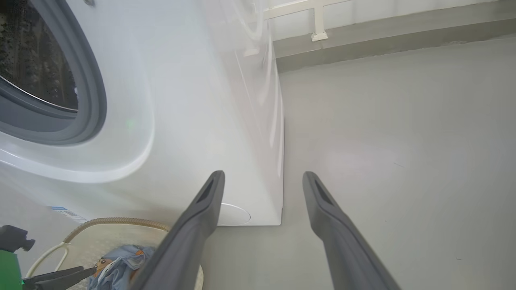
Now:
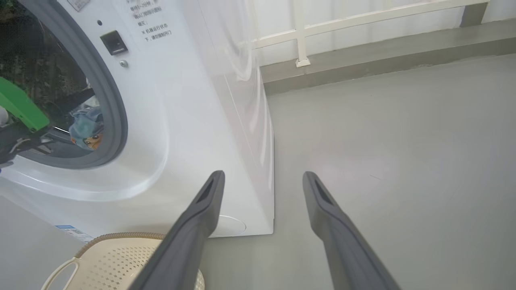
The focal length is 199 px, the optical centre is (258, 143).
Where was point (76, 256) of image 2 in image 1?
[65, 241]
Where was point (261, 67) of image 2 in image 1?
[274, 41]
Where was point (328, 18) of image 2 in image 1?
out of view
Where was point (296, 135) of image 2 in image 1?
[308, 117]
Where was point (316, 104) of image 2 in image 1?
[332, 83]
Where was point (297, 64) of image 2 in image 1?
[313, 38]
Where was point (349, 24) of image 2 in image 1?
out of view
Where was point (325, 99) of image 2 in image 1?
[342, 77]
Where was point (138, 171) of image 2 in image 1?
[124, 150]
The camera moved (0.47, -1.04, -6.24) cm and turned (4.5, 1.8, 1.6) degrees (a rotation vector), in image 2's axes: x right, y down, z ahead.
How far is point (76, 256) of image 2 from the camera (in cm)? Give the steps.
Match in image 1: (65, 241)
Lens distortion: too large to triangulate
Estimated depth: about 39.7 cm
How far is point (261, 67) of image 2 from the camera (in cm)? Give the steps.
Match in image 1: (274, 41)
Lens distortion: small
Without the rotation = (274, 41) rotated by (-4.5, -1.8, -1.6) degrees = (265, 60)
Shift in y = 60 - 67 = -7 px, too small to triangulate
Estimated depth: about 99.5 cm
